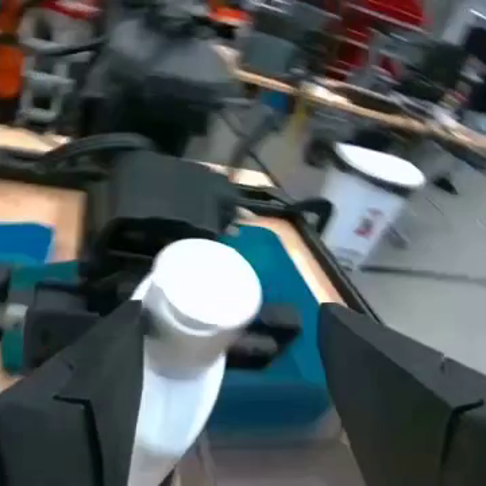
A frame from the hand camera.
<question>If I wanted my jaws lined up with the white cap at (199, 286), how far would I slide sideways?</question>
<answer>1.0 centimeters to the left</answer>
